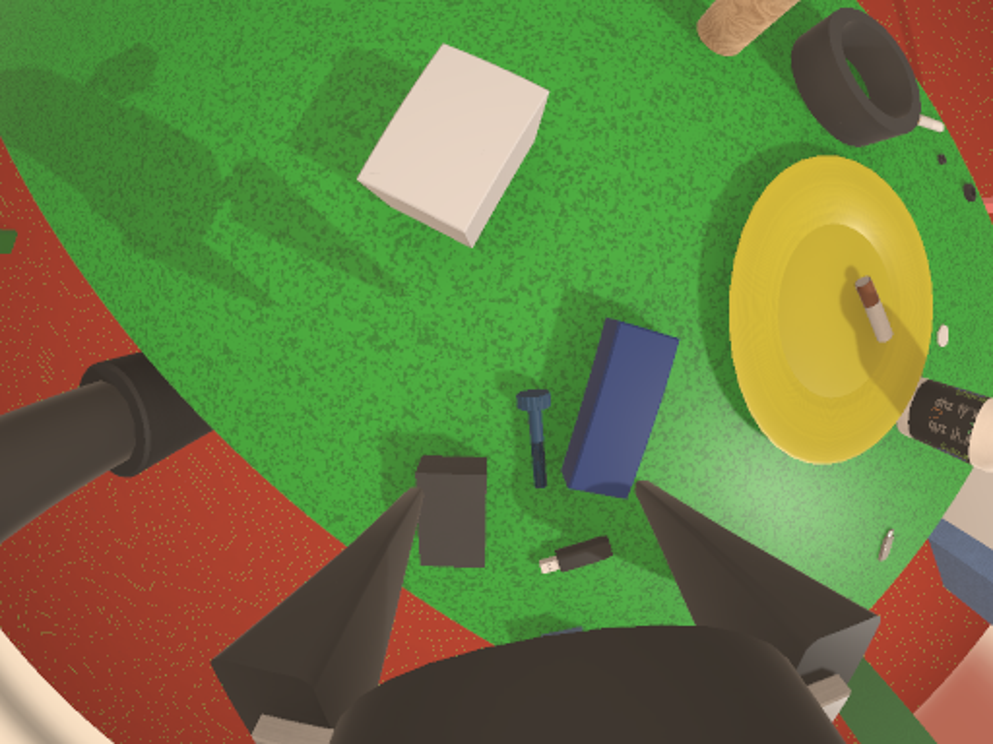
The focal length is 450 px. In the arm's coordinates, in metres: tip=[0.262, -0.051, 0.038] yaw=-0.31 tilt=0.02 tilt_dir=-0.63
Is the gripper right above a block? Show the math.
Block: pixel (617, 409)
Where the gripper would land: (514, 409)
Gap right in the image ≈ 0.054 m
Gap up in the image ≈ 0.006 m
Image right, in the arm's axes = (cos(yaw), sin(yaw)) = (cos(-0.31), sin(-0.31)) = (0.952, -0.305)
Image up, in the arm's axes = (-sin(yaw), cos(yaw)) = (0.305, 0.952)
Move = gap right * image right + gap up * image up = 0.054 * (0.952, -0.305) + 0.006 * (0.305, 0.952) = (0.053, -0.011) m
Target = tip + move = (0.262, -0.051) + (0.053, -0.011) = (0.315, -0.062) m
Length of the move = sqrt(0.053^2 + (-0.011)^2) = 0.054 m
Lined up (within 0.02 m)? 0.054 >= 0.02, so no
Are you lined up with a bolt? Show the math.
Bolt: pixel (534, 403)
Where the gripper would land: (514, 409)
Gap right in the image ≈ 0.010 m
Gap up in the image ≈ 0.007 m
Image right, in the arm's axes = (cos(yaw), sin(yaw)) = (cos(-0.31), sin(-0.31)) = (0.952, -0.305)
Image up, in the arm's axes = (-sin(yaw), cos(yaw)) = (0.305, 0.952)
Move = gap right * image right + gap up * image up = 0.010 * (0.952, -0.305) + 0.007 * (0.305, 0.952) = (0.012, 0.004) m
Target = tip + move = (0.262, -0.051) + (0.012, 0.004) = (0.274, -0.047) m
Length of the move = sqrt(0.012^2 + 0.004^2) = 0.013 m
Lined up (within 0.02 m)? 0.013 < 0.02, so yes
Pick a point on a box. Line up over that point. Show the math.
Box: pixel (454, 144)
Where the gripper would land: (514, 409)
Gap right in the image ≈ -0.025 m
Gap up in the image ≈ 0.132 m
Image right, in the arm's axes = (cos(yaw), sin(yaw)) = (cos(-0.31), sin(-0.31)) = (0.952, -0.305)
Image up, in the arm's axes = (-sin(yaw), cos(yaw)) = (0.305, 0.952)
Move = gap right * image right + gap up * image up = -0.025 * (0.952, -0.305) + 0.132 * (0.305, 0.952) = (0.016, 0.133) m
Target = tip + move = (0.262, -0.051) + (0.016, 0.133) = (0.278, 0.082) m
Length of the move = sqrt(0.016^2 + 0.133^2) = 0.134 m
Lined up before moving (within 0.02 m)? 0.134 >= 0.02, so no
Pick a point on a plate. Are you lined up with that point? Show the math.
Plate: pixel (821, 314)
Where the gripper would land: (514, 409)
Gap right in the image ≈ 0.214 m
Gap up in the image ≈ 0.057 m
Image right, in the arm's axes = (cos(yaw), sin(yaw)) = (cos(-0.31), sin(-0.31)) = (0.952, -0.305)
Image up, in the arm's axes = (-sin(yaw), cos(yaw)) = (0.305, 0.952)
Move = gap right * image right + gap up * image up = 0.214 * (0.952, -0.305) + 0.057 * (0.305, 0.952) = (0.221, -0.011) m
Target = tip + move = (0.262, -0.051) + (0.221, -0.011) = (0.483, -0.062) m
Length of the move = sqrt(0.221^2 + (-0.011)^2) = 0.221 m
Lined up (within 0.02 m)? 0.221 >= 0.02, so no
